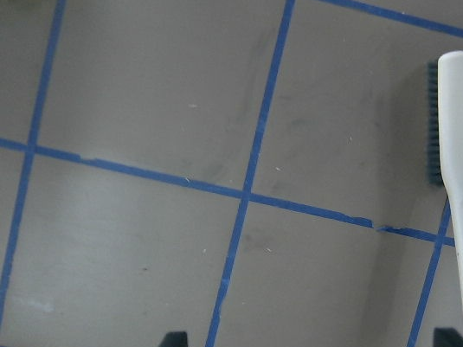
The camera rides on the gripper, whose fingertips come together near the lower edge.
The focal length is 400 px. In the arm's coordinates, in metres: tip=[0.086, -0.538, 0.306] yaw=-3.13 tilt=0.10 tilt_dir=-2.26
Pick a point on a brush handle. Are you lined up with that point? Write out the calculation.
Brush handle: at (456, 66)
Spot straight below the gripper: (274, 237)
Error right in the image ≈ 0.188 m
Error up in the image ≈ 0.181 m
Image right, in the arm's axes = (cos(yaw), sin(yaw)) = (cos(-3.13), sin(-3.13)) = (-1.000, -0.012)
Image up, in the arm's axes = (-sin(yaw), cos(yaw)) = (0.012, -1.000)
Move = error right × image right + error up × image up = 0.188 × (-1.000, -0.012) + 0.181 × (0.012, -1.000) = (-0.186, -0.183) m
New position = tip + move = (0.086, -0.538) + (-0.186, -0.183) = (-0.100, -0.721) m
Length of the move = √((-0.186)² + (-0.183)²) = 0.261 m
Lined up (within 0.02 m)? 0.261 ≥ 0.02, so no
